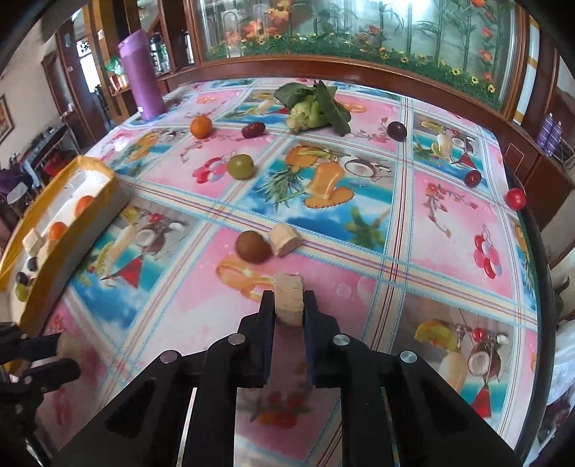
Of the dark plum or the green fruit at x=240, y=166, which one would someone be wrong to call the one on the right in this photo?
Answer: The green fruit.
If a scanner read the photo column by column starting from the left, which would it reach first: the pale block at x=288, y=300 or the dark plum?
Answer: The pale block.
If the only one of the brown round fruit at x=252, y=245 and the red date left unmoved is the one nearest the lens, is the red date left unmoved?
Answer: No.
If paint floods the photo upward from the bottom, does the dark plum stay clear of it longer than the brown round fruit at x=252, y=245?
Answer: Yes.
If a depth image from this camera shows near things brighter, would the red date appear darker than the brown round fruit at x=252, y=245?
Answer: Yes.
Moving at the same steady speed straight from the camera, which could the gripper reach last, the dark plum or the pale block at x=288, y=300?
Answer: The dark plum.
